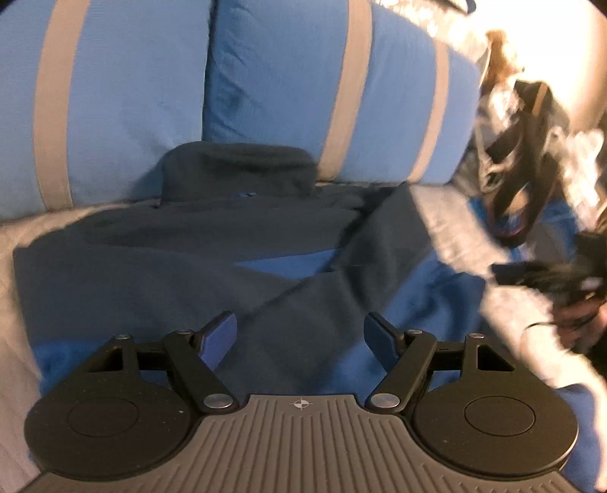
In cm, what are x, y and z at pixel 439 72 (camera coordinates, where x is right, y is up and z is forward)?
(24.2, 32.1, 38.2)

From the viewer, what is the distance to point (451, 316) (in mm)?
276

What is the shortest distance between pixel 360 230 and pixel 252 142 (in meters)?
0.171

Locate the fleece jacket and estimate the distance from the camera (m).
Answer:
(197, 250), 0.233 m

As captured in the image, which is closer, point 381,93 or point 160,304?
point 160,304

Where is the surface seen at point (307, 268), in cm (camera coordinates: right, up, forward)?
(0.3, -1.5, 26.2)

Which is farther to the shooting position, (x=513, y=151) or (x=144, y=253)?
(x=513, y=151)

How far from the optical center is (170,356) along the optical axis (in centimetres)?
7.6

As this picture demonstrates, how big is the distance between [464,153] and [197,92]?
57.1 centimetres

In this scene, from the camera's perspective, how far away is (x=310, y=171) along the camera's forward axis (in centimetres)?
34.5

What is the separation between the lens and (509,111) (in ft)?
1.655

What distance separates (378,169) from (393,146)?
1.87 inches

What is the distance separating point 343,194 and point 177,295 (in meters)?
0.263

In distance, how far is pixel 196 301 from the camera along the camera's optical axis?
0.664ft

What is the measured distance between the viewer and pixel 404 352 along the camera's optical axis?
0.081 m

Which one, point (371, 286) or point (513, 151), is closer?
point (371, 286)

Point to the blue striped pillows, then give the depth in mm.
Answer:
(285, 76), 286 mm

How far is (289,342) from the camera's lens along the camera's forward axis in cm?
20.5

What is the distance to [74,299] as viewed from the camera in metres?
0.157
